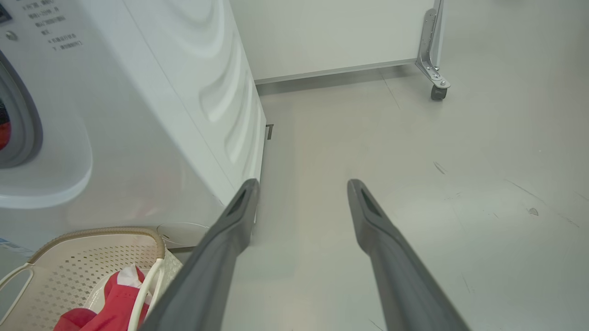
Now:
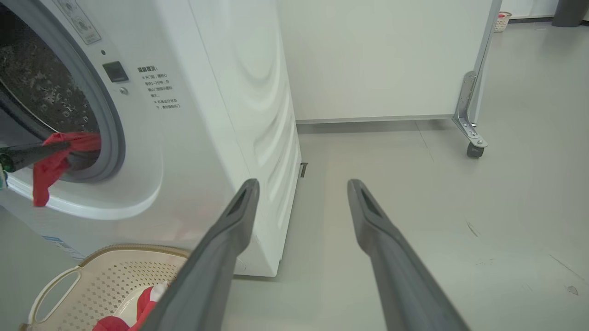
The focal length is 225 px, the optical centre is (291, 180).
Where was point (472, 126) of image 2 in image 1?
[435, 69]
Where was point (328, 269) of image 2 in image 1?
[304, 226]
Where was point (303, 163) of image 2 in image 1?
[268, 125]
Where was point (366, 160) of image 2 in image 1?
[333, 115]
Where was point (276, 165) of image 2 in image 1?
[234, 124]
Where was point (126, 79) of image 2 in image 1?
[8, 17]
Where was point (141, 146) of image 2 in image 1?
[55, 109]
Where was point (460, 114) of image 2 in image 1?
[422, 57]
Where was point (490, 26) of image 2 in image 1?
out of view
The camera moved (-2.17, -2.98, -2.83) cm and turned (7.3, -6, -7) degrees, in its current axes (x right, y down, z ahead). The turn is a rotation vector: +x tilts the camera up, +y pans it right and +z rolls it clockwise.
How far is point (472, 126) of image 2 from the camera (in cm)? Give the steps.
In image 1: (435, 69)
Lens distortion: too large to triangulate
Depth ≈ 76.6 cm
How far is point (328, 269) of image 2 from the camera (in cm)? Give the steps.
In image 1: (304, 226)
Lens distortion: small
With the camera's turn undone = (304, 226) rotated by (-7.3, 6, 7) degrees = (321, 260)
Parallax in y = 260 - 269 = -9 px, too small to triangulate
Depth ≈ 51.8 cm
